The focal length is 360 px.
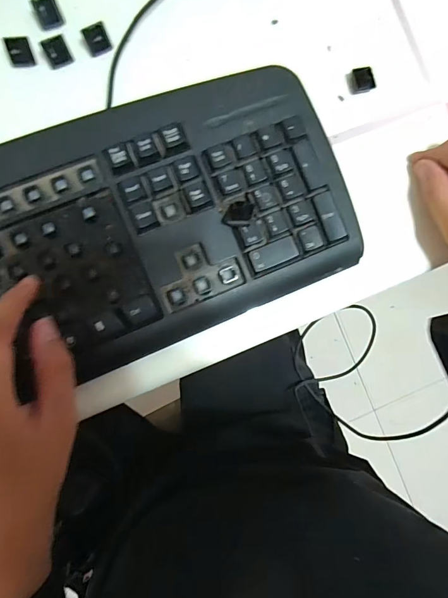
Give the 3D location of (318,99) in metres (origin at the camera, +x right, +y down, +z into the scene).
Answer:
(0.075, -0.157, 0.281)

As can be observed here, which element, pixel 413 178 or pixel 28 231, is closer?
pixel 28 231

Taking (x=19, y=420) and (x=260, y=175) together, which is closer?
(x=19, y=420)

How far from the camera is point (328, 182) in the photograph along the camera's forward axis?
0.256 metres

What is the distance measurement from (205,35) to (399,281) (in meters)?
0.243

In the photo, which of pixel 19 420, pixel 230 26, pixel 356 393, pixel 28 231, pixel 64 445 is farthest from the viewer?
pixel 356 393

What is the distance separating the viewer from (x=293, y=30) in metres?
0.276

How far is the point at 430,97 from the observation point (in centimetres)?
28.6

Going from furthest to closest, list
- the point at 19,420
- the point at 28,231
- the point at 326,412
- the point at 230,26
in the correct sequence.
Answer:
the point at 326,412
the point at 230,26
the point at 28,231
the point at 19,420

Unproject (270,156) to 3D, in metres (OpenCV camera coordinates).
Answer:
(0.032, -0.098, 0.246)

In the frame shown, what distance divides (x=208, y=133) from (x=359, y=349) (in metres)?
0.939

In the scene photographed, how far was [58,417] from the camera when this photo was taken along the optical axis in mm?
198

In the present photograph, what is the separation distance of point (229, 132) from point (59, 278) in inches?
6.03

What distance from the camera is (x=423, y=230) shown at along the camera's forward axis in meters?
0.279

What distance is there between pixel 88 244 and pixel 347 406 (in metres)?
0.960

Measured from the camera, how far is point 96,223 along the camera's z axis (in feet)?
0.807

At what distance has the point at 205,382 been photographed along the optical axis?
0.511 metres

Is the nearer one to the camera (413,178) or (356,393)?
(413,178)

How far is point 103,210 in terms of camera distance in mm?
247

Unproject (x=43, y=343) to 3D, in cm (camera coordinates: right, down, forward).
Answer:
(-9.9, 2.4, 19.6)

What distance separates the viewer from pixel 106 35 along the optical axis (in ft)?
0.836

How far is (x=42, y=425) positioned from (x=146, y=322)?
3.26 inches

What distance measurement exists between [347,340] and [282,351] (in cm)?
60.5
